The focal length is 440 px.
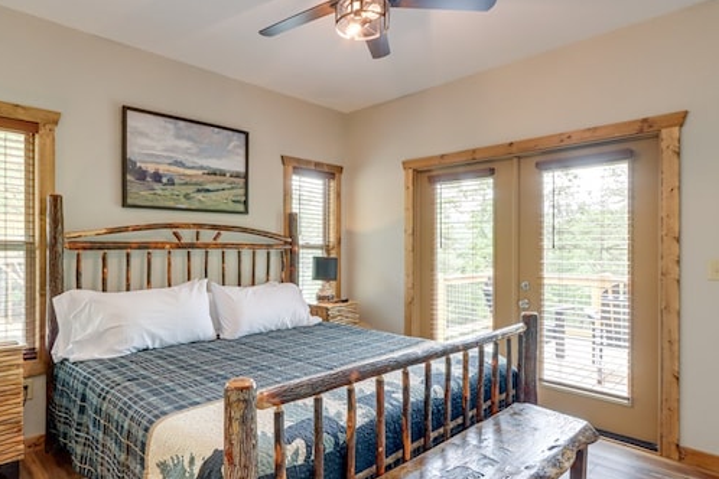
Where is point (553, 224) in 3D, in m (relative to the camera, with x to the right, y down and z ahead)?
(1.44, -0.11, 3.41)

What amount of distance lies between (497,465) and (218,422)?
104cm

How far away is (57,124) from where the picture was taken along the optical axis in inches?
108

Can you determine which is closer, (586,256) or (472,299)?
(586,256)

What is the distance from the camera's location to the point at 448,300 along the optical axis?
403 centimetres

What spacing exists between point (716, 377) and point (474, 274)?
1664mm

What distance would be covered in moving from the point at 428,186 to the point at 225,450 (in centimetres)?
335

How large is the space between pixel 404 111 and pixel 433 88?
1.14 feet

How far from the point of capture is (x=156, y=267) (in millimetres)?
3224

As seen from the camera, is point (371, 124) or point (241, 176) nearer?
point (241, 176)

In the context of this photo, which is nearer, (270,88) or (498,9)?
(498,9)

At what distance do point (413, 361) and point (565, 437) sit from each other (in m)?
0.73

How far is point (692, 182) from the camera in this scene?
284 cm

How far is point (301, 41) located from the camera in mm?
3139

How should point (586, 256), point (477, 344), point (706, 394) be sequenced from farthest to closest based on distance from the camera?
1. point (586, 256)
2. point (706, 394)
3. point (477, 344)

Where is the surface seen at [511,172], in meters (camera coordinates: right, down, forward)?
(1.20, -0.53, 3.62)

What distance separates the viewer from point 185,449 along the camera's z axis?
140 centimetres

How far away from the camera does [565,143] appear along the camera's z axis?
10.8 ft

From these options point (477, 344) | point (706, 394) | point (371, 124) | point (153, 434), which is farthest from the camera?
point (371, 124)

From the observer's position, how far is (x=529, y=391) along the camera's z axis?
2.47 metres

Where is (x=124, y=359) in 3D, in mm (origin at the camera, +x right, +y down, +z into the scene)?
(-1327, 681, 2347)

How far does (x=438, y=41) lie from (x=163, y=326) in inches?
107

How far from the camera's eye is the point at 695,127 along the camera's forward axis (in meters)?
2.84
